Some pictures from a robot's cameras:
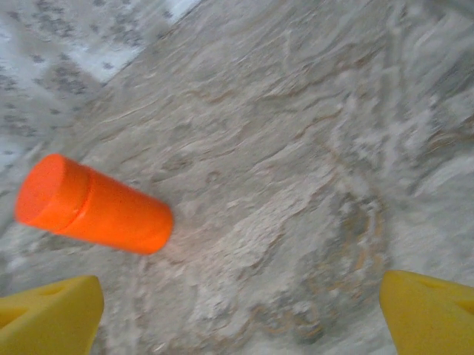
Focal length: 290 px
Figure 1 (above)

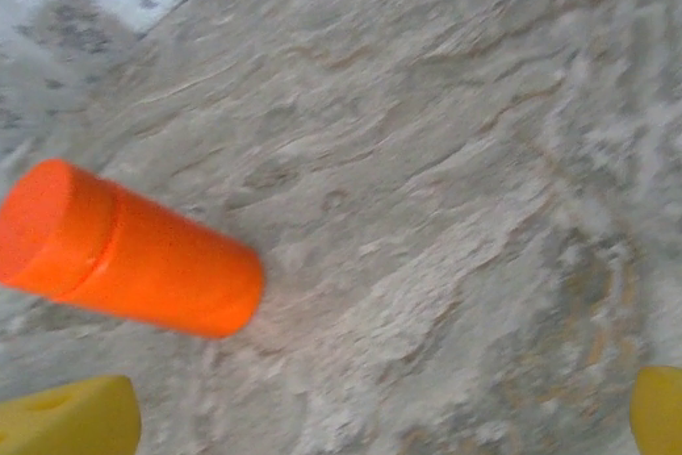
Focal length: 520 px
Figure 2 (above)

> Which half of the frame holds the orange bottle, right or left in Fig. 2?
Left.
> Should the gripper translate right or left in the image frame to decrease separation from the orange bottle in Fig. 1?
Left.
